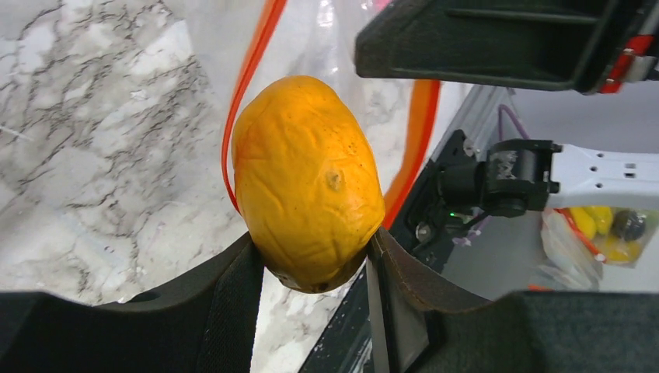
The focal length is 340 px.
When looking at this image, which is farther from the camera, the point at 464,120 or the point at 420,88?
the point at 464,120

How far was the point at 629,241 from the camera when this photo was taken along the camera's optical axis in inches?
28.46

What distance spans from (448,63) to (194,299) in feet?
0.38

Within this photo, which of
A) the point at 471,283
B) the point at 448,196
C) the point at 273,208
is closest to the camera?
the point at 273,208

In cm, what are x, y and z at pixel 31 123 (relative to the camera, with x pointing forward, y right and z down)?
(21.2, -19.2, -4.3)

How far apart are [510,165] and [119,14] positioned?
0.40 m

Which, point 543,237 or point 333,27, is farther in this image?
point 543,237

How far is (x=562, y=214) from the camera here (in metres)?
0.72

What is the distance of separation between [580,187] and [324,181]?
35.8cm

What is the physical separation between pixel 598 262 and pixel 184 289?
957 millimetres

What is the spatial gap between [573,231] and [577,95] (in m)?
0.31

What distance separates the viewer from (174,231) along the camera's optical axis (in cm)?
26.3

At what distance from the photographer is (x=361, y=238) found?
11.4 centimetres

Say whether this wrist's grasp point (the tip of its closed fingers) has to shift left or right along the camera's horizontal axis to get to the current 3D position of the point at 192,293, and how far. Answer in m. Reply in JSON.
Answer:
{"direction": "left", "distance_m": 0.024}

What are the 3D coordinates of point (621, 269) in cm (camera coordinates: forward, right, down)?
(78.4, 68.0, 18.5)

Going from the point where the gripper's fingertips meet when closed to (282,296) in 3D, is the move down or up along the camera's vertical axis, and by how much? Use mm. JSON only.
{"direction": "down", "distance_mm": 83}

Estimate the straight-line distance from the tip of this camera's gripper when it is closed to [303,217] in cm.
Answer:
4.4

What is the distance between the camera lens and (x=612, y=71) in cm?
11.4

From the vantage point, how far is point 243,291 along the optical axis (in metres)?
0.10

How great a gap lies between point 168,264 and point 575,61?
27.6 centimetres

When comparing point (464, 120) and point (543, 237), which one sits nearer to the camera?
point (464, 120)

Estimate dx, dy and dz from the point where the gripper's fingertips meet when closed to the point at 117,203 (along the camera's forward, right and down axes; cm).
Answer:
(9.1, -14.7, -1.0)

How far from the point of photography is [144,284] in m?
0.25

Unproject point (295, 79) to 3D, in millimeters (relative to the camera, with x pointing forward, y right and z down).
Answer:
(121, -13, -40)

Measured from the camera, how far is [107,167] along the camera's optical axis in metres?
0.24

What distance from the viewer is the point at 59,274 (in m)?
0.22

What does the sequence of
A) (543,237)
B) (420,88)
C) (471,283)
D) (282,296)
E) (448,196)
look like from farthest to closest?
(543,237)
(471,283)
(448,196)
(282,296)
(420,88)
